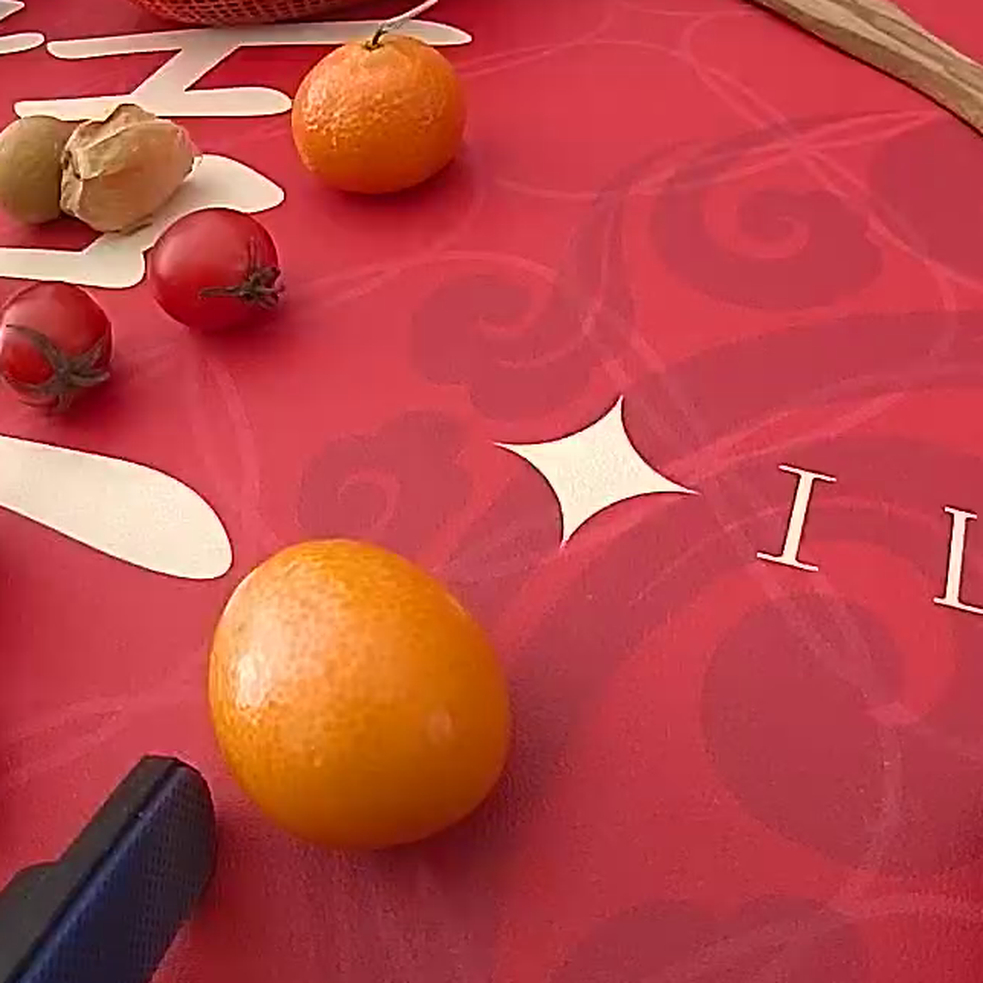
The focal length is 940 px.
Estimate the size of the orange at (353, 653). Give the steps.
Real span ≈ 3.5 cm
Endpoints: (342, 538), (373, 847)
Span in the image = √((373 - 342)² + (847 - 538)²) = 311 px
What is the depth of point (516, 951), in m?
0.104
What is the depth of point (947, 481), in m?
0.146
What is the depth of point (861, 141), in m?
0.203
